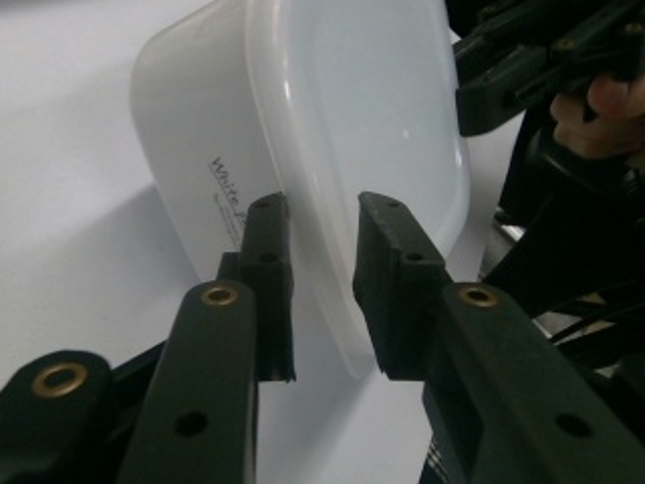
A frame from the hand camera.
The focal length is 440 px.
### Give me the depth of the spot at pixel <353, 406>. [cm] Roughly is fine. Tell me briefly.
The spot at pixel <353, 406> sits about 17 centimeters away.

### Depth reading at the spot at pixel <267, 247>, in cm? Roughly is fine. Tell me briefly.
Approximately 9 centimeters.

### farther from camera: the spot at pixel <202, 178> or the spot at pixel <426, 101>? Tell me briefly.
That would be the spot at pixel <426, 101>.

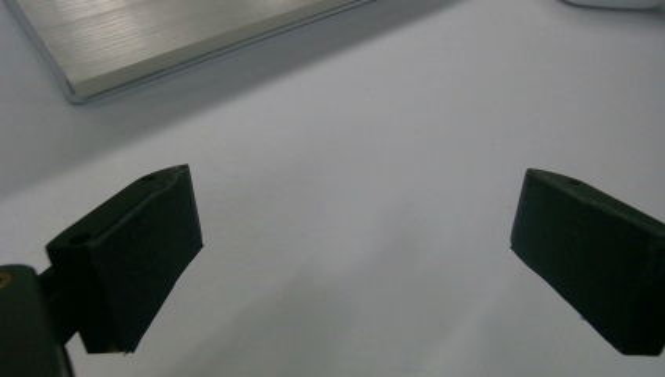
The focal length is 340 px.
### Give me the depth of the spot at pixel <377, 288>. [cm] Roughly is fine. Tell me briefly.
The spot at pixel <377, 288> sits about 14 centimeters away.

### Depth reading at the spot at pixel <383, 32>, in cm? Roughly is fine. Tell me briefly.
Approximately 26 centimeters.

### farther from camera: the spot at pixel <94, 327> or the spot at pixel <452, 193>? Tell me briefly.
That would be the spot at pixel <452, 193>.

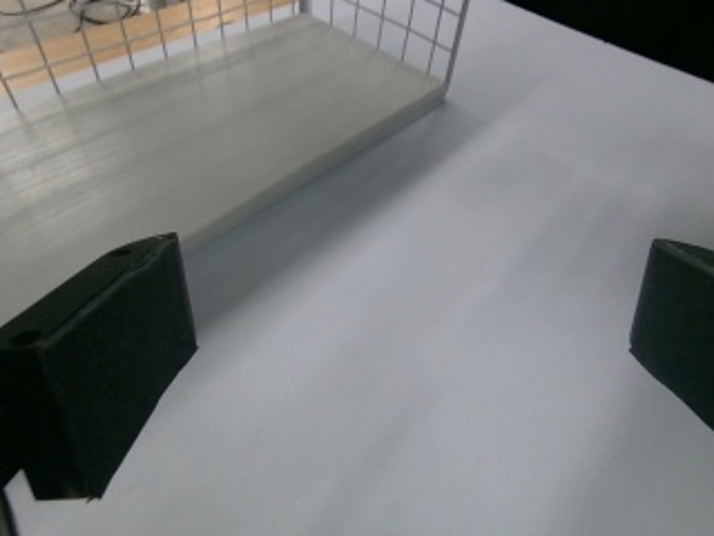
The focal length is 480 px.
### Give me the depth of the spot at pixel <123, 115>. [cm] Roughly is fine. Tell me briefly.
The spot at pixel <123, 115> sits about 29 centimeters away.

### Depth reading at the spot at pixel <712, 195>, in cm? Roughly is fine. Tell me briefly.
Approximately 32 centimeters.

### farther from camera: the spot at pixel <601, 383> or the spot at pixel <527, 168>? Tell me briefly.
That would be the spot at pixel <527, 168>.

